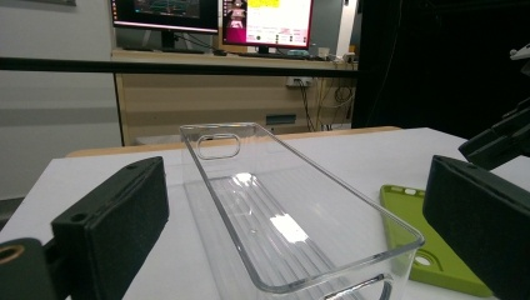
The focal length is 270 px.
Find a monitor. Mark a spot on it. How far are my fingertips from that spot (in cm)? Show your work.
Where the fingertips would meet: at (288, 167), depth ≈ 11.4 cm
Monitor: at (268, 24), depth ≈ 180.1 cm
Forward = object depth - fingertip depth = 180.1 - 11.4 = 168.7 cm
Right of the fingertips ≈ 0.5 cm
Down from the fingertips ≈ -84.1 cm
Straight-line distance = √(forward² + right² + down²) = √(168.7² + 0.5² + (-84.1)²) = 188.5 cm
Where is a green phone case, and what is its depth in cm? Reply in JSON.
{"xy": [440, 270], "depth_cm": 22.7}
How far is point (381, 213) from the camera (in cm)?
17.2
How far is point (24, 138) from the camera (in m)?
1.17
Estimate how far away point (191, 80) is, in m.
1.41
